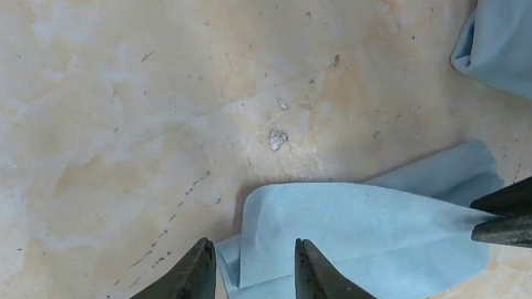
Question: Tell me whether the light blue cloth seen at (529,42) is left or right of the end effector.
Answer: For the light blue cloth seen at (529,42), it's right.

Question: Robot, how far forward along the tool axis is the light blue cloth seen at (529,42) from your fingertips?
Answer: 96 mm ahead.

